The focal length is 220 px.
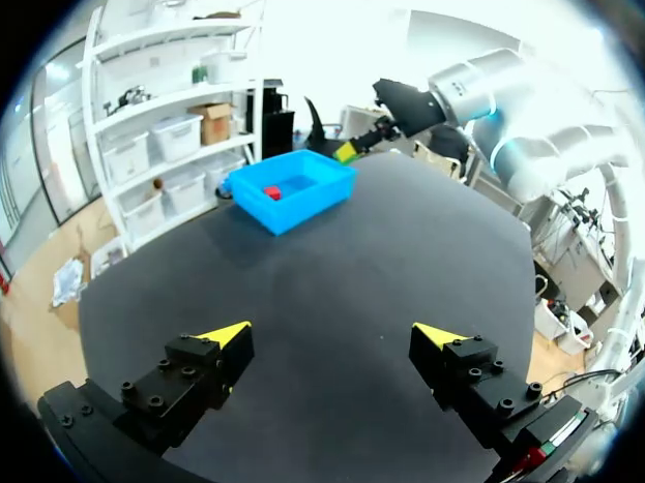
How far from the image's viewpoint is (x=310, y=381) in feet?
0.696

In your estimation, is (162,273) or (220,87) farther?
(220,87)

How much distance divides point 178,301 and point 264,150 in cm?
168.0

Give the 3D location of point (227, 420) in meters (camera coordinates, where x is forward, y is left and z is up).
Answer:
(0.160, 0.107, -0.193)

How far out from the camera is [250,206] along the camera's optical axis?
40.5 cm

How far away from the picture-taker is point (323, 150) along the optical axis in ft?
5.187

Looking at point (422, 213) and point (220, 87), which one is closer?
point (422, 213)

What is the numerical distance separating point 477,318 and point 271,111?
6.335ft

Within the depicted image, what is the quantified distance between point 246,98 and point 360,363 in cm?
199.1

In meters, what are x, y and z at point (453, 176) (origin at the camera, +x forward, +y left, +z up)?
(1.557, -1.110, 0.563)

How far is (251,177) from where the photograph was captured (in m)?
0.451

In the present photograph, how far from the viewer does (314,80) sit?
202.1 cm

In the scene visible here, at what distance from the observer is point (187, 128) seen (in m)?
0.964

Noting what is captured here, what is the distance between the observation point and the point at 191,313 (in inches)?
9.91

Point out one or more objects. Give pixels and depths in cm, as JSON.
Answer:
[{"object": "table", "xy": [332, 242], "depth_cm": 39.0}]

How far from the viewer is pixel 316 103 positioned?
7.311 ft

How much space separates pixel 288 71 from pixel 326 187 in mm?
2164

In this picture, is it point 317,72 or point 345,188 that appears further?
point 317,72
